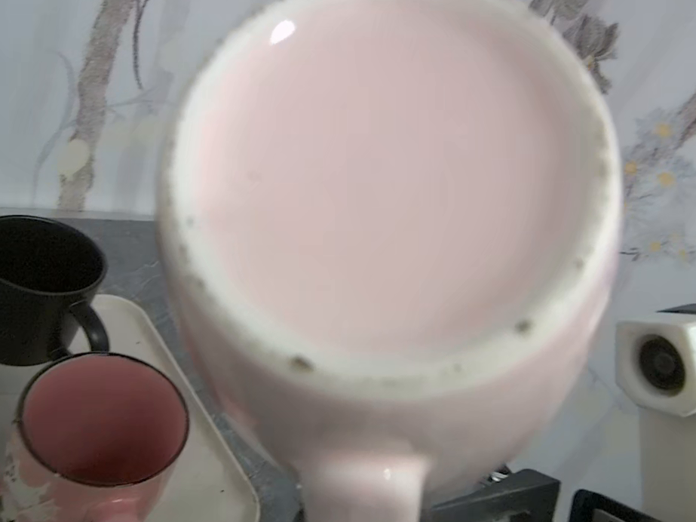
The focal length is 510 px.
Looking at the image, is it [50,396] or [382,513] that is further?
[50,396]

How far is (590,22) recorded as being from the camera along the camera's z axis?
638mm

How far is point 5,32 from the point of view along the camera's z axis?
0.50 m

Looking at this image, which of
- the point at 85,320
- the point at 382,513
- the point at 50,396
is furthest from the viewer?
the point at 85,320

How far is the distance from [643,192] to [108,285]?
63.2 cm

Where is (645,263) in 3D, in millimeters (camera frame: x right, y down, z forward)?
(371, 2, 616)

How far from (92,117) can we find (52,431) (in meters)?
0.43

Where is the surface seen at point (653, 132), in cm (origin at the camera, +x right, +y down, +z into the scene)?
(37.5, -14.8, 60.3)

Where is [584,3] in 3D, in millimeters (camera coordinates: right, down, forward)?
(310, -316, 642)

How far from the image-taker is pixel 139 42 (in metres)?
0.59

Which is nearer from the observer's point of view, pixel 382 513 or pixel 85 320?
pixel 382 513

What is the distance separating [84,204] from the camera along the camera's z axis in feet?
2.17

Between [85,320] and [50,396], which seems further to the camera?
[85,320]

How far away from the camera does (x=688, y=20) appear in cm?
57.6

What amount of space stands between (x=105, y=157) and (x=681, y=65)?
0.71 metres

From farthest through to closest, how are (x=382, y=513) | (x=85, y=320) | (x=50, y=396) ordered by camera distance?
(x=85, y=320)
(x=50, y=396)
(x=382, y=513)

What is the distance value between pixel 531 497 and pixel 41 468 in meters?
0.22

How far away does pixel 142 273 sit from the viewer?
0.59 m

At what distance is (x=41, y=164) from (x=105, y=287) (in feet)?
0.57

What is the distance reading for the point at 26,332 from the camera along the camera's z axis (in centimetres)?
35.8

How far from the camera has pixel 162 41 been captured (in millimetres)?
612

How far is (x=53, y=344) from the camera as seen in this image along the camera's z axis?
0.38 meters

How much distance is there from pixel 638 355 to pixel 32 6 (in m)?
0.59
